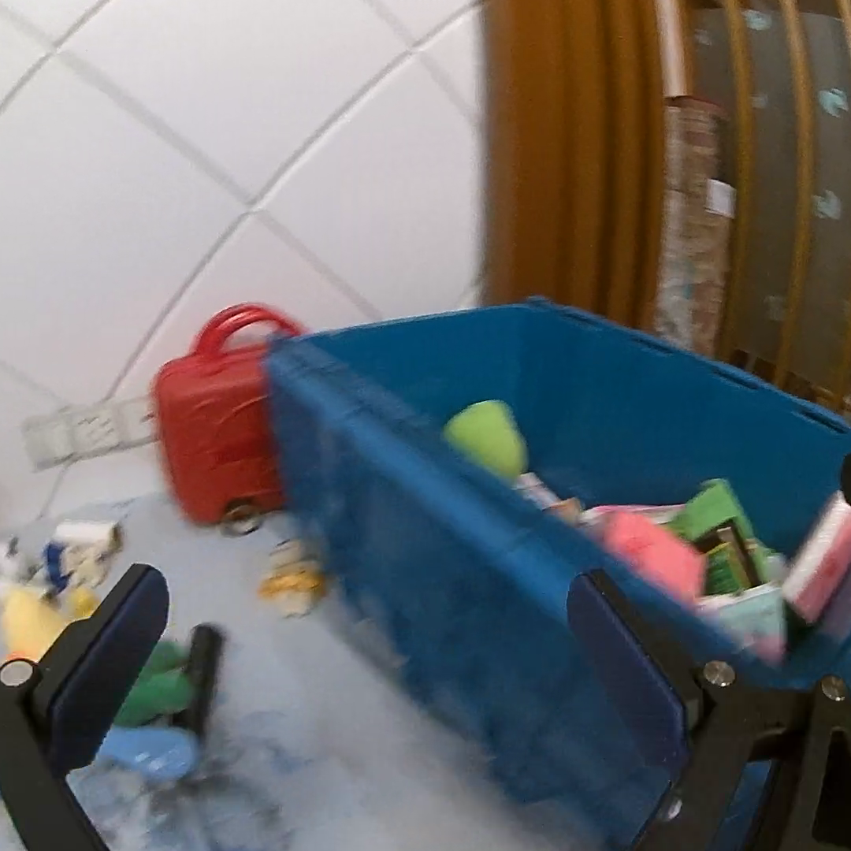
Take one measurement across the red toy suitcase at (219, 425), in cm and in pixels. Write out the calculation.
True size: about 31.0 cm
Endpoints: (208, 526), (234, 305)
Size in the image = sqrt((234 - 208)^2 + (526 - 305)^2) = 223 px
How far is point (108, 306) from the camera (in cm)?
61.5
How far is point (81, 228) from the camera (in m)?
0.550
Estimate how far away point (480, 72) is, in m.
0.712
